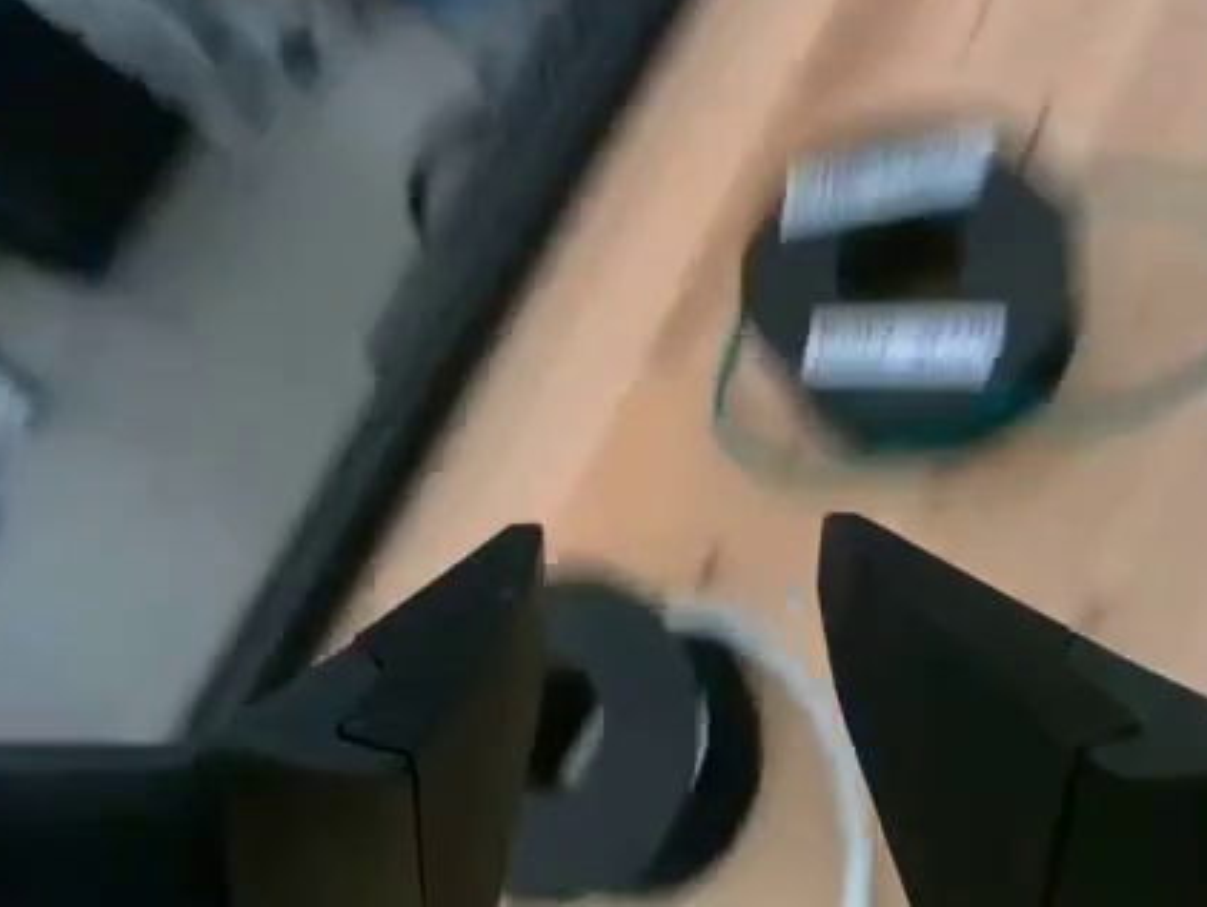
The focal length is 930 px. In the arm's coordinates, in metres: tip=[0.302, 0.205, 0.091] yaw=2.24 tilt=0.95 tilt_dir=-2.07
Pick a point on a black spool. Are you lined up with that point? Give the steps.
Black spool: at (968, 258)
Spot straight below the gripper: (904, 700)
Gap right in the picture ≈ 0.032 m
Gap up in the picture ≈ 0.074 m
Picture right, in the arm's axes = (cos(yaw), sin(yaw)) = (cos(2.24), sin(2.24)) = (-0.620, 0.784)
Picture up, in the arm's axes = (-sin(yaw), cos(yaw)) = (-0.784, -0.620)
Move = gap right × picture right + gap up × picture up = 0.032 × (-0.620, 0.784) + 0.074 × (-0.784, -0.620) = (-0.078, -0.021) m
Target = tip + move = (0.302, 0.205) + (-0.078, -0.021) = (0.224, 0.184) m
Length of the move = √((-0.078)² + (-0.021)²) = 0.081 m
Lined up (within 0.02 m)? 0.081 ≥ 0.02, so no
